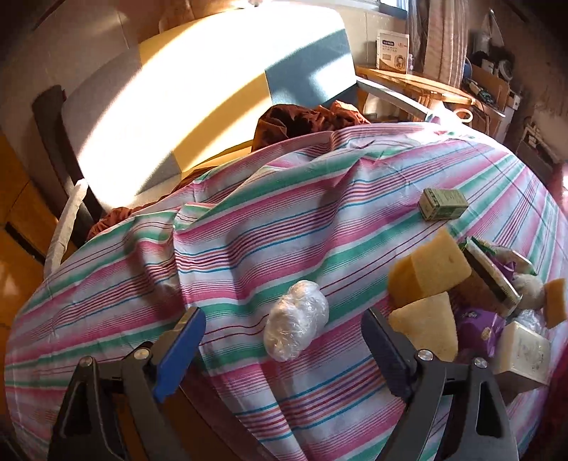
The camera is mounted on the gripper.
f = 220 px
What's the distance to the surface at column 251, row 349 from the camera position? Relative to the camera, the surface at column 251, row 349 sits at a depth of 177 mm.
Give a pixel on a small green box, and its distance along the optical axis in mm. column 444, row 204, 213 mm
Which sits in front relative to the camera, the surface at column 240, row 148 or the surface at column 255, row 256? Of the surface at column 240, row 148 and the surface at column 255, row 256, nearest the camera position is the surface at column 255, row 256.
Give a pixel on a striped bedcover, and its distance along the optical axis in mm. column 249, row 248, 239 mm
